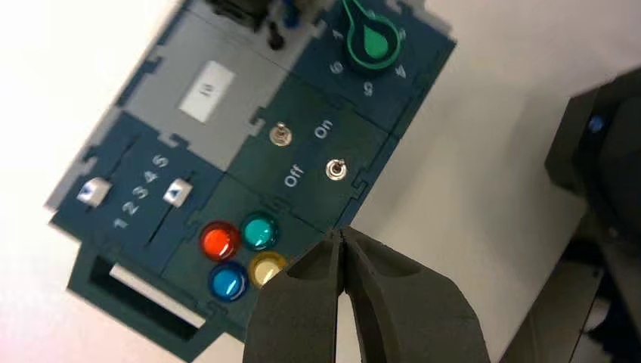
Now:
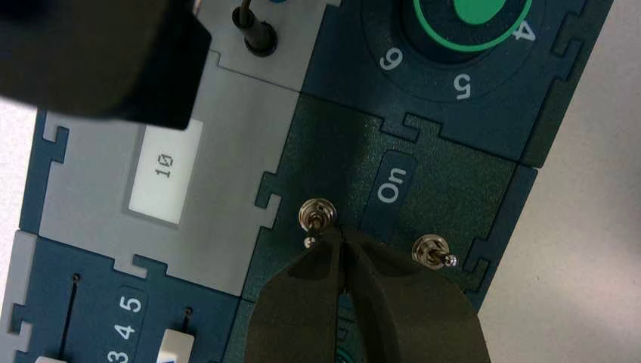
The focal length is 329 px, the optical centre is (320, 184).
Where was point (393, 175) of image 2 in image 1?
[325, 123]
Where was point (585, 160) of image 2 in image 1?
[454, 176]
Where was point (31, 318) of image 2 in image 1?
[99, 155]
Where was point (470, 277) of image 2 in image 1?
[355, 190]
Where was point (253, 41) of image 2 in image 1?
[275, 42]
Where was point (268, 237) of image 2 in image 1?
[252, 141]
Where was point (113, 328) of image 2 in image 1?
[144, 173]
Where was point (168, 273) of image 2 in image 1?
[188, 149]
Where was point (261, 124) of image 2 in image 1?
[264, 82]
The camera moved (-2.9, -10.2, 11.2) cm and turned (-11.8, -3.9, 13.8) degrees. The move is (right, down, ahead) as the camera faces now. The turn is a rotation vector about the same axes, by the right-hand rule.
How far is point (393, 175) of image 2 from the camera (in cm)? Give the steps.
Same point in image 1: (325, 123)
Lens distortion: small
Without the rotation = (325, 123) rotated by (11.8, 3.9, -13.8) degrees = (324, 47)
Parallax in y = 47 - 175 = -128 px
Pixels from centre = 47 - 184 = -137 px
Depth = (focal length * move down - pixels from centre * move ahead) / parallax = (329 * (-10.2) - (-137) * 11.2) / (-128) = (-3355.8 - (-1534.4)) / (-128) = -1821.4 / (-128) = 14.2 cm
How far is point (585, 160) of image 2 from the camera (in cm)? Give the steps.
Same point in image 1: (454, 176)
Lens distortion: small
Without the rotation = (454, 176) rotated by (11.8, 3.9, -13.8) degrees = (472, 69)
Parallax in x = 472 - 585 = -113 px
Pixels from centre = 472 - 320 = 152 px
Depth = (focal length * move right - pixels from centre * move ahead) / parallax = (329 * (-2.9) - 152 * 11.2) / (-113) = (-954.1 - 1702.4) / (-113) = -2656.5 / (-113) = 23.5 cm
